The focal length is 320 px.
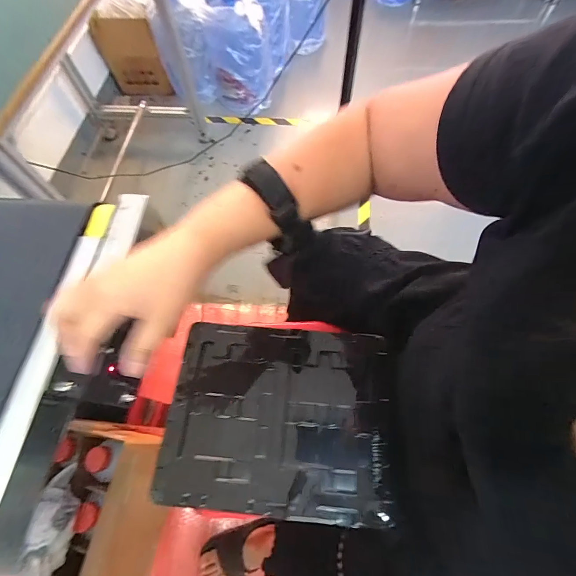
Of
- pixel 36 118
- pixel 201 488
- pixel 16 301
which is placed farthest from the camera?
pixel 36 118

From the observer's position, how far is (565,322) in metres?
0.33

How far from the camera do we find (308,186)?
0.27 meters

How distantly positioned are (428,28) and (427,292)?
2.50m

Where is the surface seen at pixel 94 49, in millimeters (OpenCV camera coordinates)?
(-906, -1116, 1499)

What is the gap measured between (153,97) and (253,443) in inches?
76.37

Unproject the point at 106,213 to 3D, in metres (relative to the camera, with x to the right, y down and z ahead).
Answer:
(-0.216, -0.088, 0.381)

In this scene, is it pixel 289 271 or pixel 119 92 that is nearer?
pixel 289 271

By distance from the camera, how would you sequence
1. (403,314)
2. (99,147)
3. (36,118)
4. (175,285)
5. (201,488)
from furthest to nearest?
1. (99,147)
2. (36,118)
3. (403,314)
4. (201,488)
5. (175,285)

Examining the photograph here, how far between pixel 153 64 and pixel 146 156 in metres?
0.45

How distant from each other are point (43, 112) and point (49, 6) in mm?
403

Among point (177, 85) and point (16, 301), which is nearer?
point (16, 301)

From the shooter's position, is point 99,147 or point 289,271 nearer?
point 289,271

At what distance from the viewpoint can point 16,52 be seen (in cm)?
114.5

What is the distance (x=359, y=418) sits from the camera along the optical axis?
0.41 m

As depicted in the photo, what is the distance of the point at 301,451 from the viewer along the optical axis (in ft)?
1.29

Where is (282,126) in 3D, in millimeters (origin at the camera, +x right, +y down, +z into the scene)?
(-25, -795, 1580)

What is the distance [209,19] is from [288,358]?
1.48 metres

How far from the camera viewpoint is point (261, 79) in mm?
1469

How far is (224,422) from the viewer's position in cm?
40.8

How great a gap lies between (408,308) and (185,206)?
1221mm

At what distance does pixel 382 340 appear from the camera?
0.45 meters

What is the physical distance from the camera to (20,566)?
576 millimetres
